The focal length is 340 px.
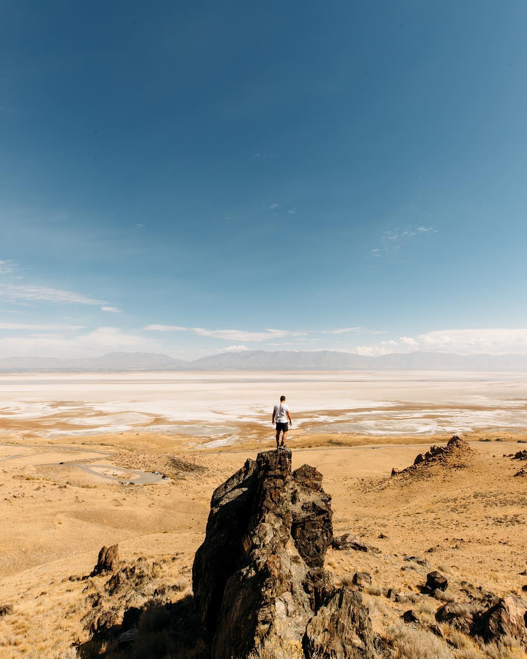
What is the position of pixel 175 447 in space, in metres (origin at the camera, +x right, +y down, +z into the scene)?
(-12.57, 16.89, 47.91)

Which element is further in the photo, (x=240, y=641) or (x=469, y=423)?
(x=469, y=423)

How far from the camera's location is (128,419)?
231 feet

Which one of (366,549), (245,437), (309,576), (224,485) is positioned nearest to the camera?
(309,576)

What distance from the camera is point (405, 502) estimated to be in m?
24.3

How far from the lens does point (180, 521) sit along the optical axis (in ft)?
78.3

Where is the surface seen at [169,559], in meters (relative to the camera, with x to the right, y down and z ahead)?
(-4.30, 10.44, 15.27)

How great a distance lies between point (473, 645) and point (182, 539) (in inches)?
622

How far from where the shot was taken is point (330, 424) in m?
65.3

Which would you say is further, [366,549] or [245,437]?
[245,437]

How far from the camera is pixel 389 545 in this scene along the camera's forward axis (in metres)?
16.2

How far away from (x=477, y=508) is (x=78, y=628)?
2155 centimetres

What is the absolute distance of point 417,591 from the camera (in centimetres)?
1093

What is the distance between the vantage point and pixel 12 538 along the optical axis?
773 inches

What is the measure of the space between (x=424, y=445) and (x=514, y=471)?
22.0 meters

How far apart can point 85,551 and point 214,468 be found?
18.9 m

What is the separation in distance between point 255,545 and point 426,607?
5.64m

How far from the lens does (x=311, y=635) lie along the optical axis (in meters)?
5.74

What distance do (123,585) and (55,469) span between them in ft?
90.2

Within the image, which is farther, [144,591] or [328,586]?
[144,591]

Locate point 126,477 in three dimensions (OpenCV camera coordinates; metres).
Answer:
(-13.79, 14.92, 33.81)

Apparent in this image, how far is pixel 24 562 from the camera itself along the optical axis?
57.9 ft

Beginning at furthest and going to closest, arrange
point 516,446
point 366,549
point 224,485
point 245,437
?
point 245,437 > point 516,446 > point 366,549 > point 224,485
